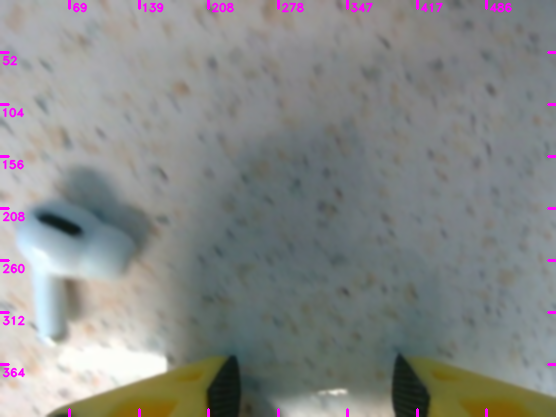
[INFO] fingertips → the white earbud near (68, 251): 6.2 centimetres
